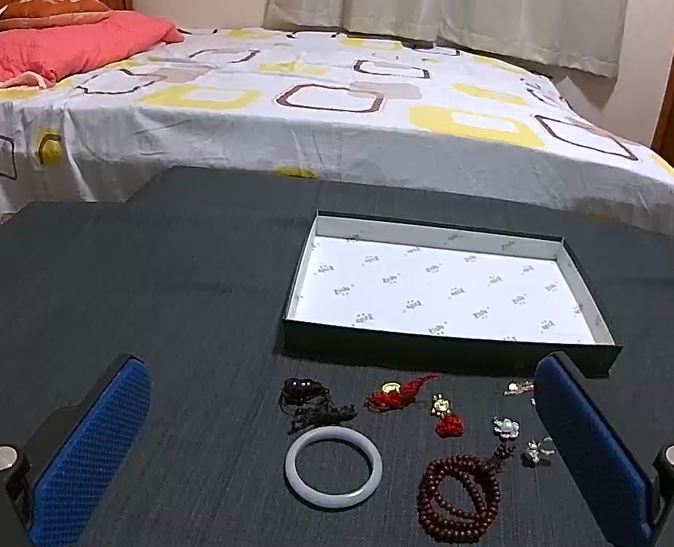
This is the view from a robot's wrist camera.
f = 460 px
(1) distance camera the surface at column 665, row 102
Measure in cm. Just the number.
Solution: 184.8
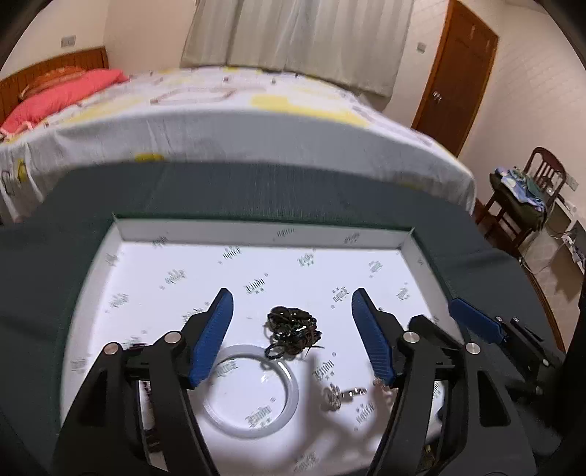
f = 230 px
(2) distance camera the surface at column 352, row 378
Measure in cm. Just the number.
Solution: 14.3
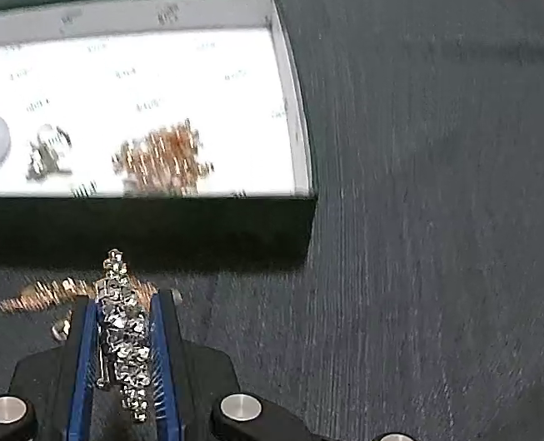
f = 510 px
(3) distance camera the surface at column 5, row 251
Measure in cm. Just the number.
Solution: 20.3
